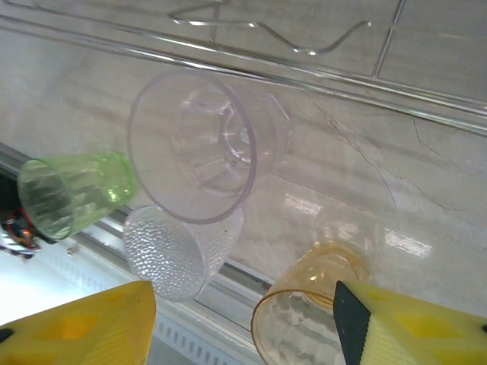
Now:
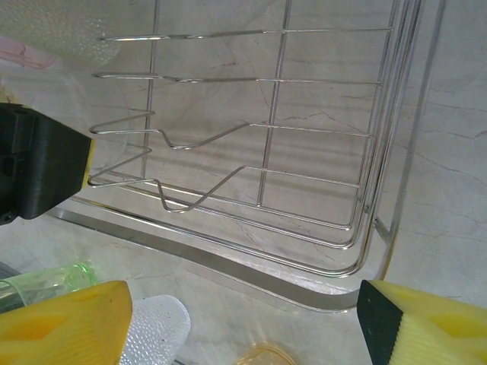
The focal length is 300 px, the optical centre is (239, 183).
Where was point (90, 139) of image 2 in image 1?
moved
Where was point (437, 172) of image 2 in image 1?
out of view
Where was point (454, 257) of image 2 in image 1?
out of view
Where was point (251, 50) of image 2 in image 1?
out of view
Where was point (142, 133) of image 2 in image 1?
out of view
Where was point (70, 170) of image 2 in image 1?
moved
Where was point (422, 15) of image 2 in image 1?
out of view
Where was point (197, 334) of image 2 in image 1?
[250, 232]
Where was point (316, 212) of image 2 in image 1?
[430, 95]
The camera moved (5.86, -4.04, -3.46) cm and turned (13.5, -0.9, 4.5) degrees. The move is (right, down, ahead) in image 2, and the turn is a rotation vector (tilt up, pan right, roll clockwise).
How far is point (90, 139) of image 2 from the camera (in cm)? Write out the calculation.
In image 1: it moved, so can't triangulate
Depth ≈ 18.3 cm
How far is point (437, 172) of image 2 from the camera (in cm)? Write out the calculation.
In image 1: out of view, so can't triangulate
Depth ≈ 18.4 cm
